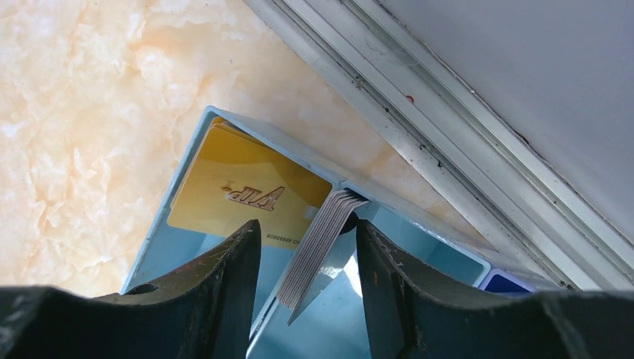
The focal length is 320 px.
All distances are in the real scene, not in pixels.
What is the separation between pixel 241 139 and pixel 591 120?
0.217m

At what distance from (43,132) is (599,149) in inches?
16.06

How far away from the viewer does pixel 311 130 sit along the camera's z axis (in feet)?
0.718

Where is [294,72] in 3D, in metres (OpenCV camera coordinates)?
(-0.015, -0.073, 0.217)

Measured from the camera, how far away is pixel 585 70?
0.188m

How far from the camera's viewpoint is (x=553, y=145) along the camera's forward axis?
0.231 m

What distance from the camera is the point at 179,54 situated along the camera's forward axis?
0.228m

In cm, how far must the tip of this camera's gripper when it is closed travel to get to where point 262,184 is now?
3.7

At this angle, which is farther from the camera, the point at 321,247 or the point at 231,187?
the point at 231,187

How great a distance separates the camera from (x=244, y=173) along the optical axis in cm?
16.3

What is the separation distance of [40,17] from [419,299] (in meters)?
0.327

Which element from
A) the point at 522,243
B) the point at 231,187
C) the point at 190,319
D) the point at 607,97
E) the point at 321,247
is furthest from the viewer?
the point at 522,243

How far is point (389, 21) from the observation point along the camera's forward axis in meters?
0.247

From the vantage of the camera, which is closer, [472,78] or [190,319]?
[190,319]

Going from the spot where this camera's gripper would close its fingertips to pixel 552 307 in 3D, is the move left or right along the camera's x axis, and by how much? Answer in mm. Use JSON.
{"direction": "right", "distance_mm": 28}

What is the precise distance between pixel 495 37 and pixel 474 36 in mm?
13

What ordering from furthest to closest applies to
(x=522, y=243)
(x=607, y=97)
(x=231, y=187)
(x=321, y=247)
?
(x=522, y=243), (x=607, y=97), (x=231, y=187), (x=321, y=247)

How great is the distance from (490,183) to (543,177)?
5.4 centimetres

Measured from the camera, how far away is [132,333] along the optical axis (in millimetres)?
47

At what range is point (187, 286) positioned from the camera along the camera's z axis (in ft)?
0.247

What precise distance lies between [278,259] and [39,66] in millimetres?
238

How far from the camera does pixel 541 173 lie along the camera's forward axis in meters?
0.243

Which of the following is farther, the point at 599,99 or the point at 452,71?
the point at 452,71

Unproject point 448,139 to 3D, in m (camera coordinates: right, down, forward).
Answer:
(0.091, -0.029, 0.225)

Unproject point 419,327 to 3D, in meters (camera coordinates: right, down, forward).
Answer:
(0.020, 0.028, 0.063)

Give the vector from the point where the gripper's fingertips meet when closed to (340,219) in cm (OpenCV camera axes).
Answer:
(1.4, -0.5, -1.5)

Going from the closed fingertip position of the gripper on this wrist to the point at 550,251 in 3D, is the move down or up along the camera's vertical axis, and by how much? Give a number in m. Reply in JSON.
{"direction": "down", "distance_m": 0.029}
